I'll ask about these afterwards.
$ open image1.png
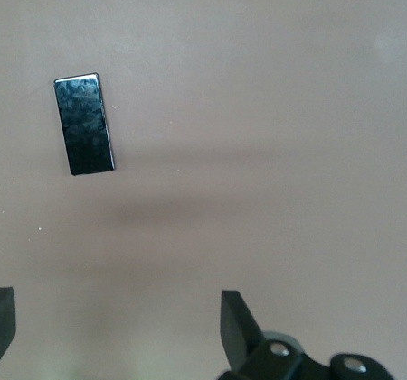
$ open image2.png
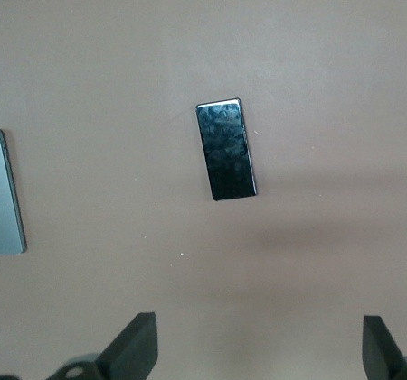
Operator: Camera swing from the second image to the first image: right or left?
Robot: right
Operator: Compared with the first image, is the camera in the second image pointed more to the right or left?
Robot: left
